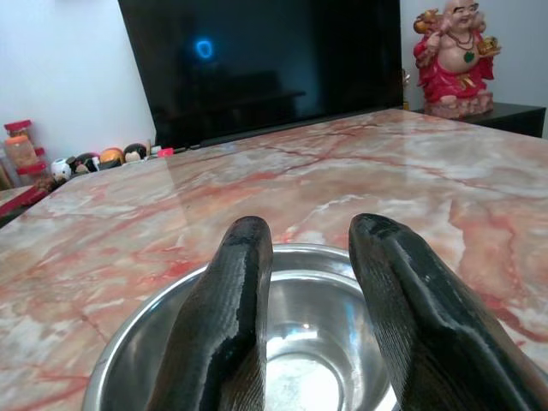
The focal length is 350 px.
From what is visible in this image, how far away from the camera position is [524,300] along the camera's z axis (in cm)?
22.7

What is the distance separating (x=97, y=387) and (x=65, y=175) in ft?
5.001

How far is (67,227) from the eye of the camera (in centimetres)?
53.3

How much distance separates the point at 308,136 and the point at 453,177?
1.337ft

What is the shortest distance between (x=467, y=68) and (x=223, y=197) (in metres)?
1.290

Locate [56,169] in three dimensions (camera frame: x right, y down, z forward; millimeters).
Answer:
(-908, -129, 1445)

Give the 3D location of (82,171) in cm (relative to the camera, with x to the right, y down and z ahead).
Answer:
(-78.4, -12.0, 142.5)

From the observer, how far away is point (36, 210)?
0.662 metres

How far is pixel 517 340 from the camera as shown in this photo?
0.201 meters

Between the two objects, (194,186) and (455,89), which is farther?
(455,89)

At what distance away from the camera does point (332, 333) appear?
19.9cm

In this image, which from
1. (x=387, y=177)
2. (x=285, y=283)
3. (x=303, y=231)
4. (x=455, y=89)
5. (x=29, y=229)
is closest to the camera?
(x=285, y=283)

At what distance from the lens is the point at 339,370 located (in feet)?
0.611

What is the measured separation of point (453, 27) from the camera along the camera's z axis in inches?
52.19

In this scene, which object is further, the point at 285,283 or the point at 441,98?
the point at 441,98

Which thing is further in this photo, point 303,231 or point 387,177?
point 387,177

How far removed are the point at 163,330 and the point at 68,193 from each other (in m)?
0.634

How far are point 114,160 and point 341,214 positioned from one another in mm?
1269

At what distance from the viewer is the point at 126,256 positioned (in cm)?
39.7

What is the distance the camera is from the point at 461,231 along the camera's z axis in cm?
31.4

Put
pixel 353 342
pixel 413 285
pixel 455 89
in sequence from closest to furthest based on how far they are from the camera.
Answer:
pixel 413 285 → pixel 353 342 → pixel 455 89

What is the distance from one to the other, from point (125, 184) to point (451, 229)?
0.609 m

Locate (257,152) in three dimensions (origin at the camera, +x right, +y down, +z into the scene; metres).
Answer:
(-0.031, -0.103, 0.742)
